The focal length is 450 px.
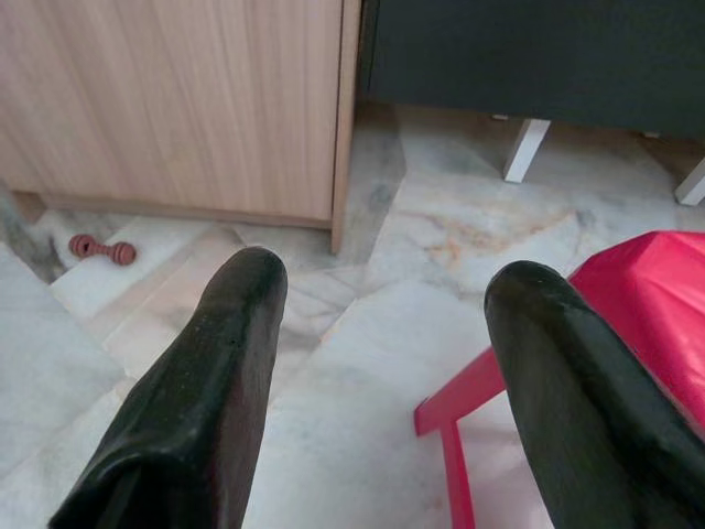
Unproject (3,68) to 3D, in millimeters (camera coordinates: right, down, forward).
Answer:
(-441, -244, 558)

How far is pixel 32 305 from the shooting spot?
711 millimetres

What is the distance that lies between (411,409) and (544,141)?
765mm

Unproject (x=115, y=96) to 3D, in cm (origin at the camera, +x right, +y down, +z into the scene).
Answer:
(-31.5, -21.9, 58.1)

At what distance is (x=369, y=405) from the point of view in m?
0.660

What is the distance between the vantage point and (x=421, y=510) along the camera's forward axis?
0.580m

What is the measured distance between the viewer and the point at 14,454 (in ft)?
1.921

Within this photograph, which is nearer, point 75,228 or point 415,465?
point 415,465

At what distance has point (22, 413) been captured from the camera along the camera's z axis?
61.6 centimetres

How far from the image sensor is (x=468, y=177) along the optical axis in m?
0.980

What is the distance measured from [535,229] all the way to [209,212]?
2.073 feet

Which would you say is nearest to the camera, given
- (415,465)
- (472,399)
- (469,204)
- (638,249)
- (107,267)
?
(638,249)

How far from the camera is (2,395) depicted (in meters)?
0.628

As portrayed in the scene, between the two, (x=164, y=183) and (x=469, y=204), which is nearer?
(x=164, y=183)

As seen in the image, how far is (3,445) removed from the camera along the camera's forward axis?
59.1cm

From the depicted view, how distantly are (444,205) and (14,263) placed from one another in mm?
789

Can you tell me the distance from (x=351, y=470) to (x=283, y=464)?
0.304 feet

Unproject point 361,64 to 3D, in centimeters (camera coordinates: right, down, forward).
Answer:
(1.0, -31.2, 69.9)

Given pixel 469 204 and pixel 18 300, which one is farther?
pixel 469 204

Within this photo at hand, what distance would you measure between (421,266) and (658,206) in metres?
0.585

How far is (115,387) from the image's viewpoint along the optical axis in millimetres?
646

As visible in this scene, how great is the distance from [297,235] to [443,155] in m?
0.403

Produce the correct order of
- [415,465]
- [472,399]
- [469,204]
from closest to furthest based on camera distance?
1. [472,399]
2. [415,465]
3. [469,204]
